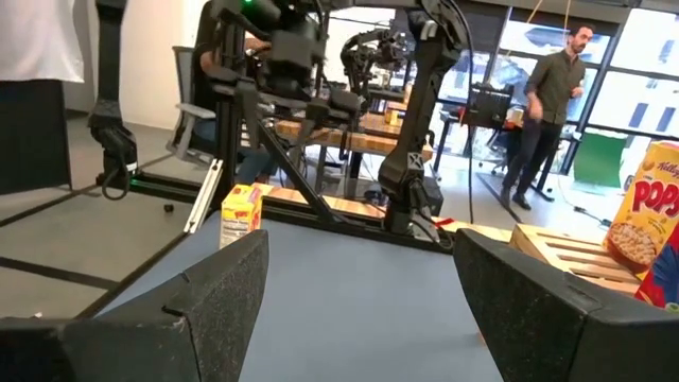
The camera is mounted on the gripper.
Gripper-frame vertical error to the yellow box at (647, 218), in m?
down by 0.084
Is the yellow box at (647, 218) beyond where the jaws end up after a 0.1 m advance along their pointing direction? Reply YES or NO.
YES
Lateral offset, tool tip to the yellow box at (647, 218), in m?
right by 0.281
